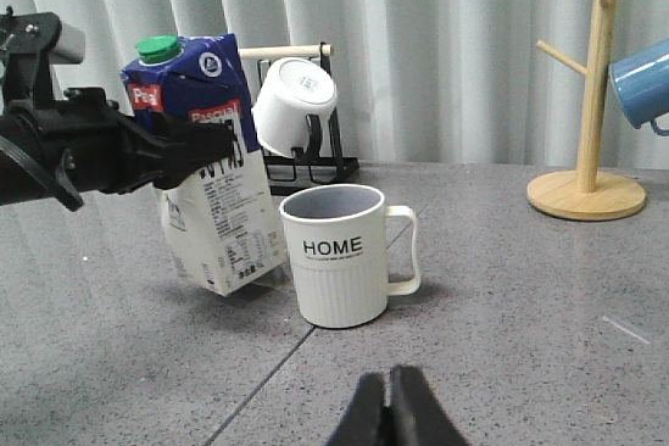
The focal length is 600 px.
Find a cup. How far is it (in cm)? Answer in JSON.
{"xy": [334, 223], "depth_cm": 43.6}
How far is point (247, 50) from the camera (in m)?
0.766
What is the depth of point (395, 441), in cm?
9.0
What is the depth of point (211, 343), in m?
0.478
